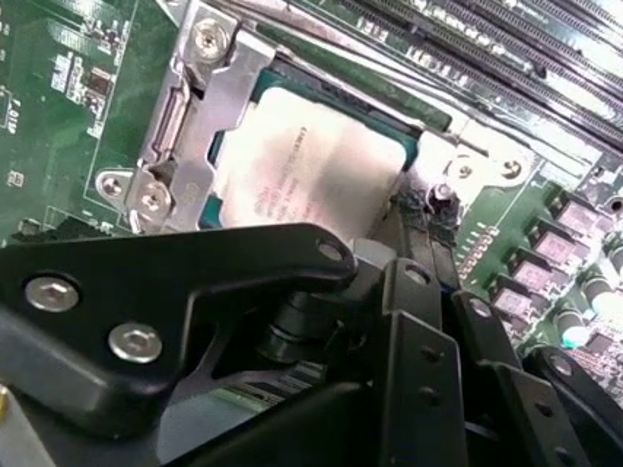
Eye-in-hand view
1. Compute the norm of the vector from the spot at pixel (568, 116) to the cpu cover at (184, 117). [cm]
approx. 9.6 centimetres
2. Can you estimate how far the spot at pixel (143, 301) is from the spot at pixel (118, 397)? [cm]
approx. 1.6 centimetres
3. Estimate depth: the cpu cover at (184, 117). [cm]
approx. 15.1 centimetres
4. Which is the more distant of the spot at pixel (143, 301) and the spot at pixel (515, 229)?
the spot at pixel (515, 229)
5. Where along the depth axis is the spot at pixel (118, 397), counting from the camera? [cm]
approx. 6.8 centimetres
